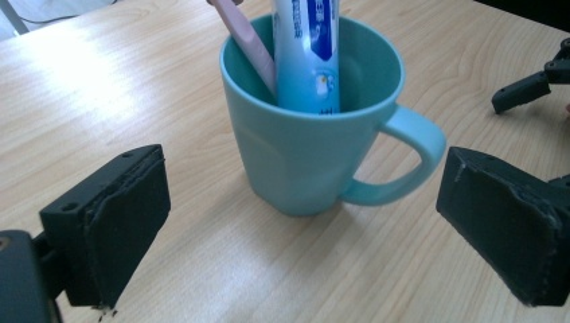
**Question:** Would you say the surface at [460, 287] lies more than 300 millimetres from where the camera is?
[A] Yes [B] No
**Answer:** [B] No

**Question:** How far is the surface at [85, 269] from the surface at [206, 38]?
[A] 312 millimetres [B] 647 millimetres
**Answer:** [A] 312 millimetres

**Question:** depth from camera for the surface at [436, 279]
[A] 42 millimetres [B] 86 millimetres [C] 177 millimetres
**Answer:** [C] 177 millimetres

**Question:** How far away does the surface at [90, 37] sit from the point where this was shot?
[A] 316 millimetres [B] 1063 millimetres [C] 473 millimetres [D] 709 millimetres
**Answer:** [A] 316 millimetres

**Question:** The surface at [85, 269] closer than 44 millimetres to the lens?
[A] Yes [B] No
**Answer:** [B] No

